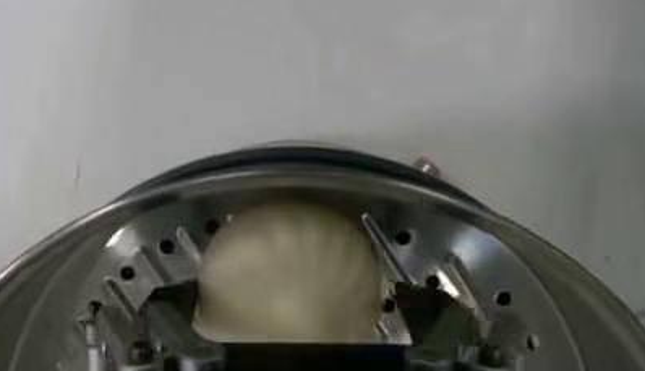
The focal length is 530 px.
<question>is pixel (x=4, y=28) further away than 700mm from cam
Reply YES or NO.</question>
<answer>NO.</answer>
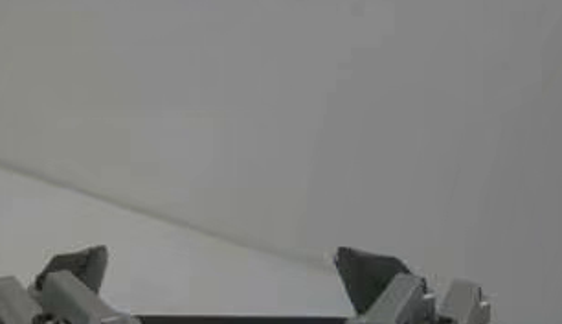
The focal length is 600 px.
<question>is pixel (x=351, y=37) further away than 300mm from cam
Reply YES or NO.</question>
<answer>YES.</answer>
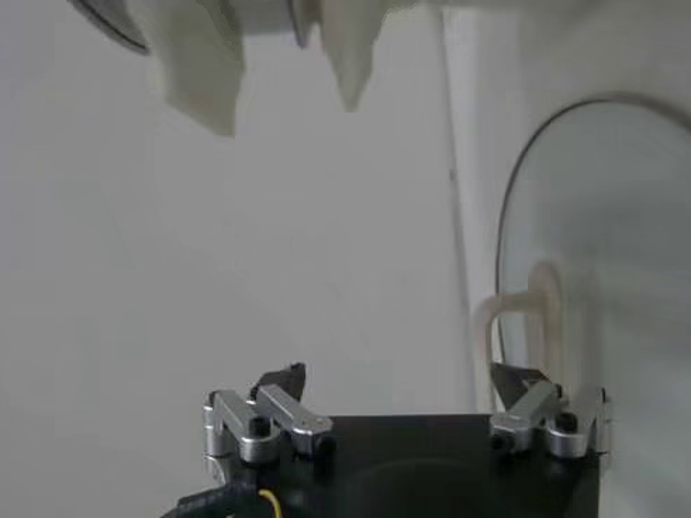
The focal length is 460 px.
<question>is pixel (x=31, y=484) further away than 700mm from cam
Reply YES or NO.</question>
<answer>NO.</answer>
